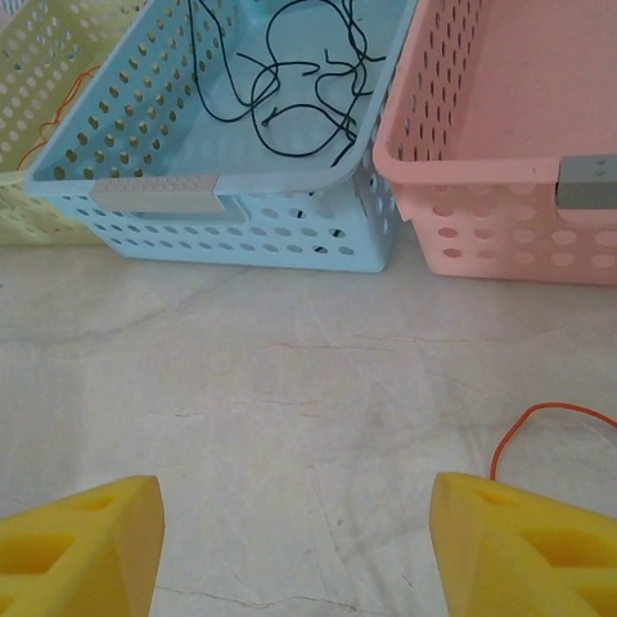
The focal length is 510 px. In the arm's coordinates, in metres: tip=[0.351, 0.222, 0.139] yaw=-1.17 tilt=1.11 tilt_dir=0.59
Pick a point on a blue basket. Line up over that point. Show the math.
Blue basket: at (178, 185)
Where the gripper would land: (414, 585)
Gap right in the picture ≈ -0.069 m
Gap up in the picture ≈ 0.156 m
Picture right, in the arm's axes = (cos(yaw), sin(yaw)) = (cos(-1.17), sin(-1.17)) = (0.390, -0.921)
Picture up, in the arm's axes = (-sin(yaw), cos(yaw)) = (0.921, 0.390)
Move = gap right * picture right + gap up * picture up = -0.069 * (0.390, -0.921) + 0.156 * (0.921, 0.390) = (0.117, 0.124) m
Goal = tip + move = (0.351, 0.222) + (0.117, 0.124) = (0.468, 0.346) m
Distance to move = sqrt(0.117^2 + 0.124^2) = 0.170 m
Lined up before moving (within 0.02 m)? 0.170 >= 0.02, so no
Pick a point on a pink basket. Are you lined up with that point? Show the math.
Pink basket: at (512, 95)
Where the gripper would land: (414, 585)
Gap right in the picture ≈ 0.096 m
Gap up in the picture ≈ 0.245 m
Picture right, in the arm's axes = (cos(yaw), sin(yaw)) = (cos(-1.17), sin(-1.17)) = (0.390, -0.921)
Picture up, in the arm's axes = (-sin(yaw), cos(yaw)) = (0.921, 0.390)
Move = gap right * picture right + gap up * picture up = 0.096 * (0.390, -0.921) + 0.245 * (0.921, 0.390) = (0.263, 0.007) m
Goal = tip + move = (0.351, 0.222) + (0.263, 0.007) = (0.614, 0.229) m
Distance to move = sqrt(0.263^2 + 0.007^2) = 0.263 m
Lined up (within 0.02 m)? 0.263 >= 0.02, so no
